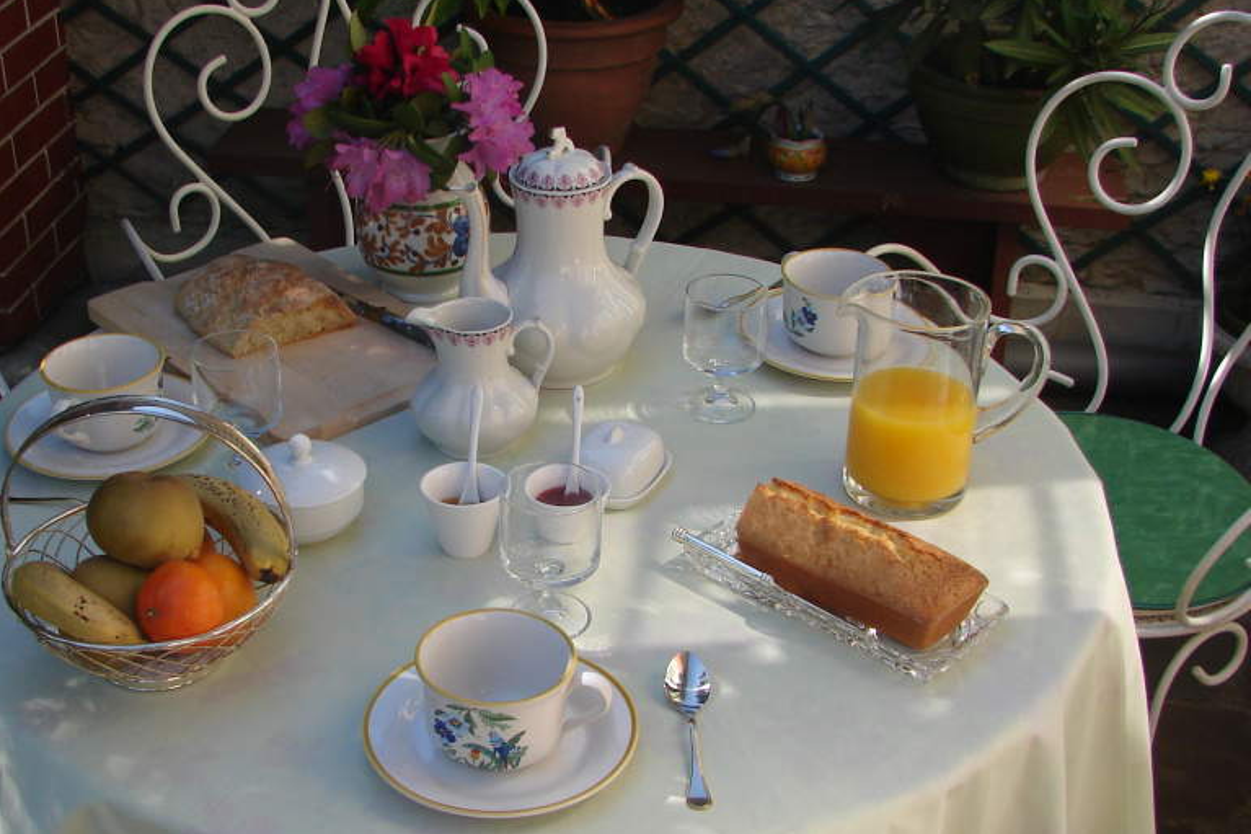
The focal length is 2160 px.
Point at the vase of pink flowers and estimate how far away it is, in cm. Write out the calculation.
Location: (413, 146)
Edge pixels: (397, 18), (429, 299)
Apparent span = √((429 - 397)² + (299 - 18)²) = 283 px
Physical span ≈ 28.7 cm
Depth = focal length × physical span / apparent span = 2160 × 28.7 / 283 = 219.1 cm
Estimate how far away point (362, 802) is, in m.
1.630
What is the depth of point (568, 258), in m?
2.092
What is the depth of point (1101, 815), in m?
1.862
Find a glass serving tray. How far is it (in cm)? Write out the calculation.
Location: (848, 632)
Edge pixels: (672, 539), (966, 652)
Apparent span = √((966 - 672)² + (652 - 539)²) = 315 px
Physical span ≈ 26.2 cm
Depth = focal length × physical span / apparent span = 2160 × 26.2 / 315 = 179.7 cm
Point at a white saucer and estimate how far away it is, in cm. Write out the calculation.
Location: (481, 785)
Edge pixels: (364, 749), (628, 763)
Apparent span = √((628 - 364)² + (763 - 749)²) = 264 px
Physical span ≈ 20.1 cm
Depth = focal length × physical span / apparent span = 2160 × 20.1 / 264 = 164.5 cm
